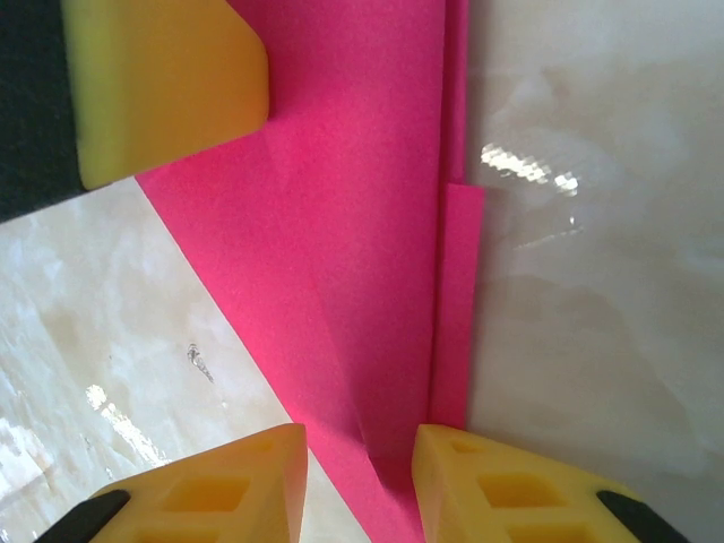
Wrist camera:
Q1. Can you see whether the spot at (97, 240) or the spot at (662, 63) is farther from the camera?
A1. spot at (97, 240)

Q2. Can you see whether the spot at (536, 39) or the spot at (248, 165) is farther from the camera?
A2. spot at (248, 165)

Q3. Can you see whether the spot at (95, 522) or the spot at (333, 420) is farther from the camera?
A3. spot at (333, 420)

